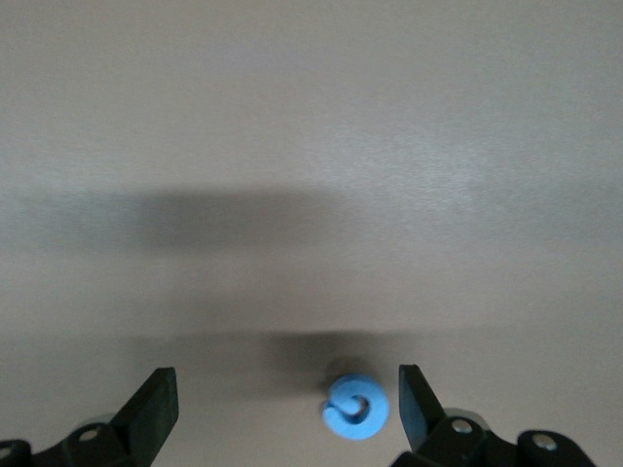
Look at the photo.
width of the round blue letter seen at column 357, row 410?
about 3.3 centimetres
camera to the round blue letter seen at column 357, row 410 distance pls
about 19.4 centimetres
